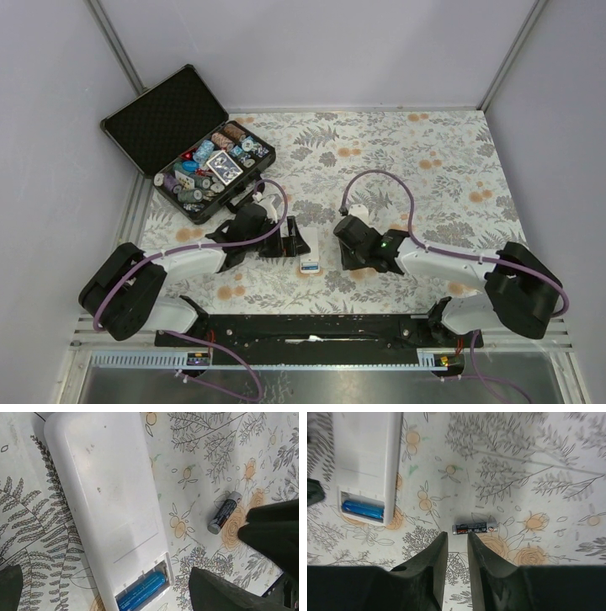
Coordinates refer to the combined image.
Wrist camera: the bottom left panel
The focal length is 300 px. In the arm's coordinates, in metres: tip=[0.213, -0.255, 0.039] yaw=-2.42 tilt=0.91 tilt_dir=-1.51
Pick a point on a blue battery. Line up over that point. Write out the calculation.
Blue battery: pixel (141, 592)
Where the gripper would land: (73, 562)
Offset right in the image ≈ 0.044 m
Offset up in the image ≈ -0.026 m
Image right, in the arm's axes = (cos(yaw), sin(yaw)) = (cos(-2.42), sin(-2.42)) = (-0.751, -0.661)
Image up, in the arm's axes = (-sin(yaw), cos(yaw)) = (0.661, -0.751)
Move = offset right · image right + offset up · image up = 0.044 · (-0.751, -0.661) + (-0.026) · (0.661, -0.751) = (-0.050, -0.010) m
Target = tip + move = (0.213, -0.255) + (-0.050, -0.010) = (0.163, -0.265) m
Distance to move = √((-0.050)² + (-0.010)²) = 0.051 m
Lined up before moving (within 0.02 m)? 0.051 ≥ 0.02, so no
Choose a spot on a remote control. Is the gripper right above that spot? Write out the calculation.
Remote control: pixel (109, 497)
Where the gripper would land: (73, 562)
Offset right in the image ≈ 0.010 m
Offset up in the image ≈ 0.038 m
Image right, in the arm's axes = (cos(yaw), sin(yaw)) = (cos(-2.42), sin(-2.42)) = (-0.751, -0.661)
Image up, in the arm's axes = (-sin(yaw), cos(yaw)) = (0.661, -0.751)
Move = offset right · image right + offset up · image up = 0.010 · (-0.751, -0.661) + 0.038 · (0.661, -0.751) = (0.018, -0.035) m
Target = tip + move = (0.213, -0.255) + (0.018, -0.035) = (0.231, -0.290) m
Distance to move = √(0.018² + (-0.035)²) = 0.039 m
Lined up (within 0.02 m)? 0.039 ≥ 0.02, so no
